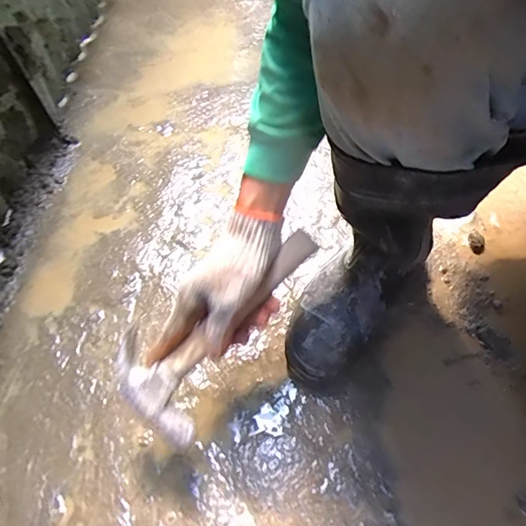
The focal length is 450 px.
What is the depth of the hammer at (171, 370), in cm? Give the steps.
Edge pixels: (301, 228), (164, 438)
True span across the view ≈ 26.1 cm
Apparent span = sqrt((301 - 164)^2 + (438 - 228)^2) = 251 px
Depth = focal length * true span / apparent span = 450 * 26.1 / 251 = 46.8 cm
